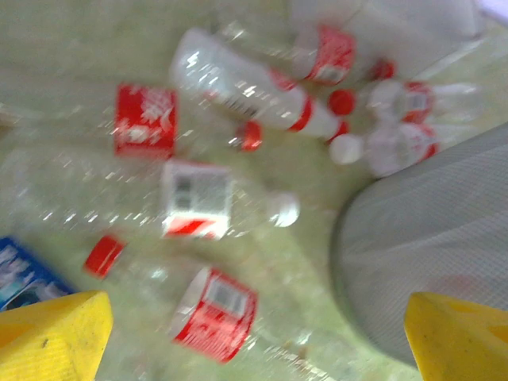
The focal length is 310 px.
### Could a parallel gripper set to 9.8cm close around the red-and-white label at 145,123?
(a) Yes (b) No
(a)

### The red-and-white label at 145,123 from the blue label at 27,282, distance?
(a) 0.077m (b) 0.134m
(b)

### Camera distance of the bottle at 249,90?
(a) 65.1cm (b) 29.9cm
(b)

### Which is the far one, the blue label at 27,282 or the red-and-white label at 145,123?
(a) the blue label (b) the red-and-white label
(b)

